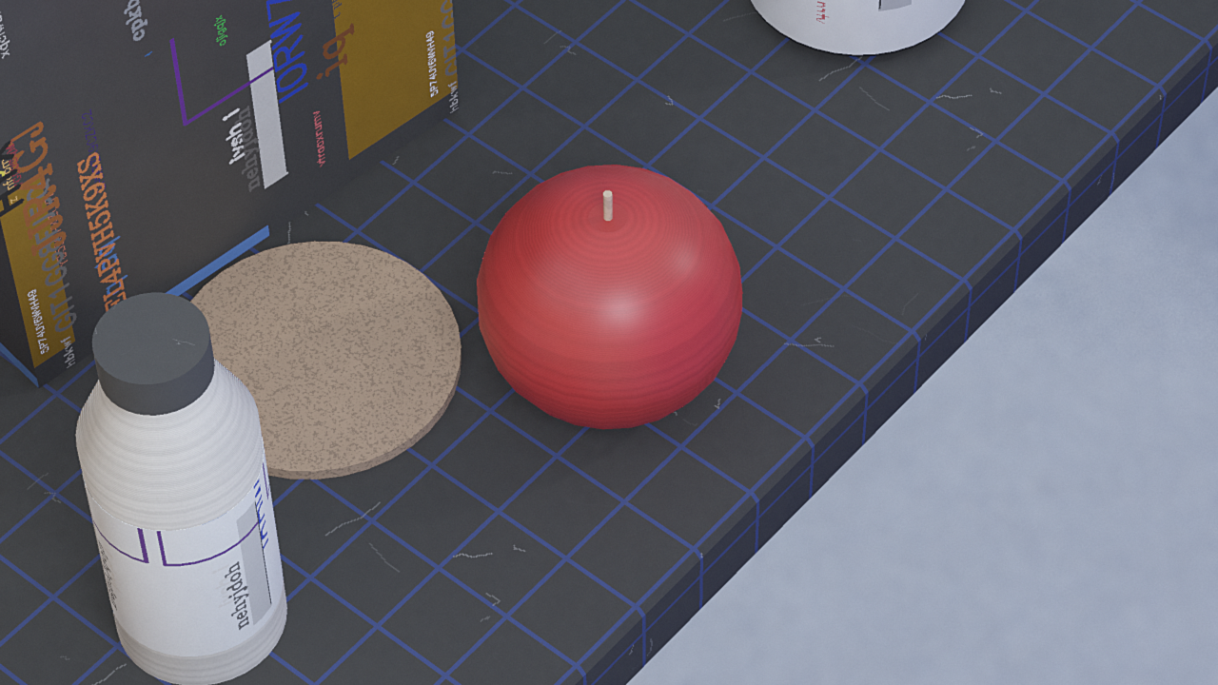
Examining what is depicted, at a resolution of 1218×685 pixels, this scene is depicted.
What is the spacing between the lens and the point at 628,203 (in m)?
0.991

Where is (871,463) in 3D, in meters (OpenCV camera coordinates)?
(0.159, 0.074, 2.119)

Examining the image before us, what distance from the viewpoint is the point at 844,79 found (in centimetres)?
111.5

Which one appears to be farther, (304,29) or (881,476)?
(881,476)

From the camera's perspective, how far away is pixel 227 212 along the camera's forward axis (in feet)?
3.457

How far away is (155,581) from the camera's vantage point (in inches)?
36.86

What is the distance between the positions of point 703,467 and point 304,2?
17.9 centimetres

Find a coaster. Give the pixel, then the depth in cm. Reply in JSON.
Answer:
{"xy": [334, 353], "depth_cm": 104.3}

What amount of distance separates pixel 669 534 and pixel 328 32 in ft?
0.591

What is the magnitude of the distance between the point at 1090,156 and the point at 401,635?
0.900 feet

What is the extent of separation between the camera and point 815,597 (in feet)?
6.756

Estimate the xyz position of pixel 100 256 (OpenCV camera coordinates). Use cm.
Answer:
(-14.9, -2.5, 102.2)

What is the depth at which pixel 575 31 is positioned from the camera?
3.704 feet

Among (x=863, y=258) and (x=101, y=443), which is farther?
(x=863, y=258)

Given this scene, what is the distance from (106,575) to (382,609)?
0.268 ft

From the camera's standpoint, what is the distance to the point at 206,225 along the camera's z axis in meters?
1.050

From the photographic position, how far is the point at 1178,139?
7.477 ft

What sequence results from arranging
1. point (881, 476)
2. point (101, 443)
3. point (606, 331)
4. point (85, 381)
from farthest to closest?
point (881, 476), point (85, 381), point (606, 331), point (101, 443)
